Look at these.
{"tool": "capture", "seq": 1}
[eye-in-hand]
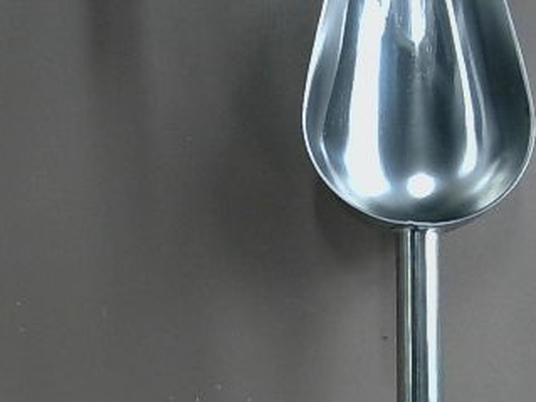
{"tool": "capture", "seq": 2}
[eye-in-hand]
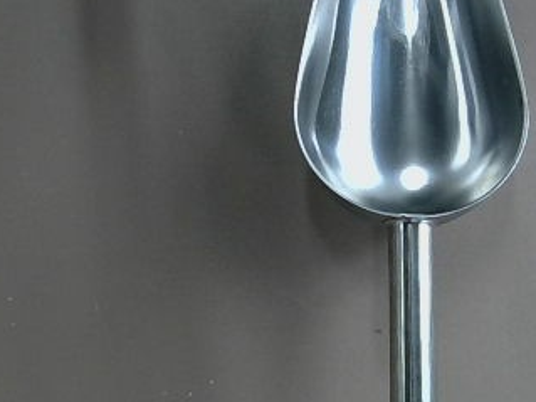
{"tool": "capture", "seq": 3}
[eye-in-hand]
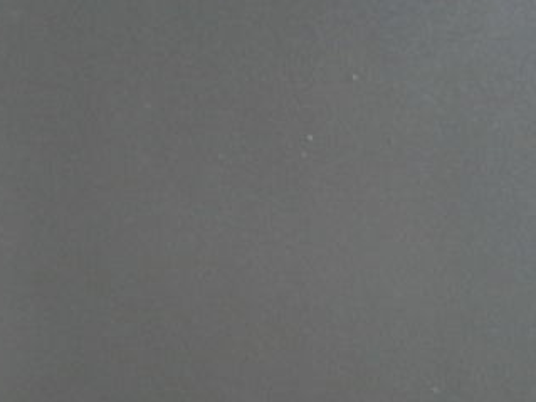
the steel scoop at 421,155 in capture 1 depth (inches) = 13
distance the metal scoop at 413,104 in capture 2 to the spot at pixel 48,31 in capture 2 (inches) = 7
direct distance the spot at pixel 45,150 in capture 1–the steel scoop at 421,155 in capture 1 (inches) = 7
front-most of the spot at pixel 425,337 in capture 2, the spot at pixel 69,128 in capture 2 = spot at pixel 425,337 in capture 2
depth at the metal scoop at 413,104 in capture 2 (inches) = 13
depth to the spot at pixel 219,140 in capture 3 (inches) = 7
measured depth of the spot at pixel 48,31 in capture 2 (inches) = 15
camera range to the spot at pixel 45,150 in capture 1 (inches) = 15
